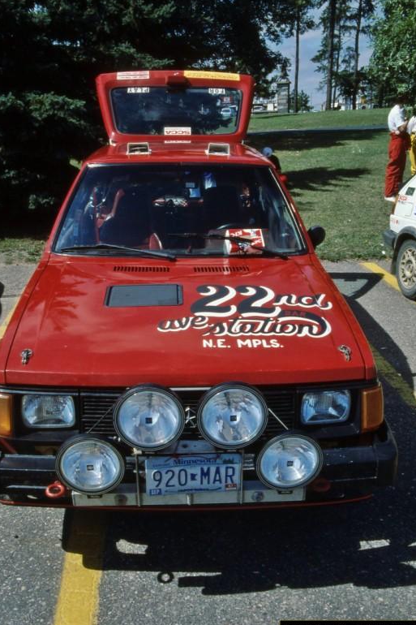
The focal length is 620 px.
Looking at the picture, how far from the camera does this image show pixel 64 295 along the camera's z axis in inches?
126

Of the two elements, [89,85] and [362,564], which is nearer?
[362,564]

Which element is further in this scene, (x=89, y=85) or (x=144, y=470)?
(x=89, y=85)

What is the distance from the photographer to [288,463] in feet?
8.34

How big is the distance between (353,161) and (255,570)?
16.8 meters

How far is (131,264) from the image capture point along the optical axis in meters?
3.58

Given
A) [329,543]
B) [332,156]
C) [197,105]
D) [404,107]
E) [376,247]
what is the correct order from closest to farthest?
[329,543] < [197,105] < [376,247] < [404,107] < [332,156]

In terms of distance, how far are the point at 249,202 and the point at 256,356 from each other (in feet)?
5.77

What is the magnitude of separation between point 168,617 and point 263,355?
1.17m

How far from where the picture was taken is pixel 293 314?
9.98ft

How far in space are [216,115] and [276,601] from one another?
491 cm

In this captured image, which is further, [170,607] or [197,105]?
[197,105]

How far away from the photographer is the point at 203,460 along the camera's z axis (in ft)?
8.27

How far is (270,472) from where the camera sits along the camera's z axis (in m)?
2.54

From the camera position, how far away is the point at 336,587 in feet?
9.03

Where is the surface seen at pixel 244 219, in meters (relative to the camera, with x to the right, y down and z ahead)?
(0.24, -0.62, 4.08)

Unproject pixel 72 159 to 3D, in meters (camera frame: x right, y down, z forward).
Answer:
(-2.06, -2.32, 9.31)

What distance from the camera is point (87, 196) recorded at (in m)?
4.00

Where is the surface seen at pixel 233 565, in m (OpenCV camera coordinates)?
(0.12, 1.18, 2.89)

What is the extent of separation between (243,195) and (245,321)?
58.4 inches

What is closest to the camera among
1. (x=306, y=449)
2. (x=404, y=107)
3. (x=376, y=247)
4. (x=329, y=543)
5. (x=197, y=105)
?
(x=306, y=449)

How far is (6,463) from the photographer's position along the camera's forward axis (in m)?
2.61

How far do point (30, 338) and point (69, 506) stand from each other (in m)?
0.76
